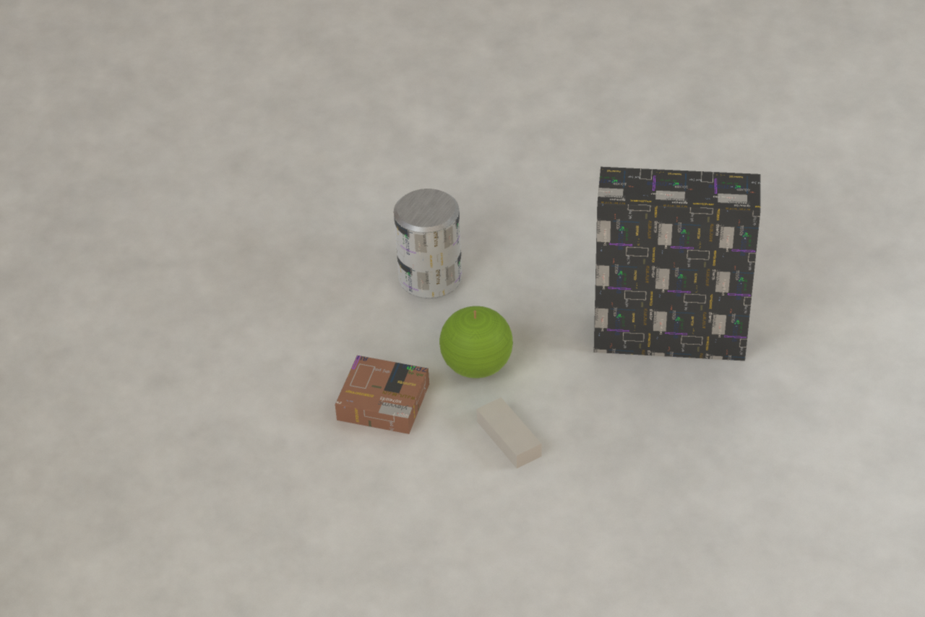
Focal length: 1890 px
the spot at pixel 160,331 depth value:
2.2 metres.
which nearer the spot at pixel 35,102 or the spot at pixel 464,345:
The spot at pixel 464,345.
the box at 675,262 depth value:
2.0 metres.
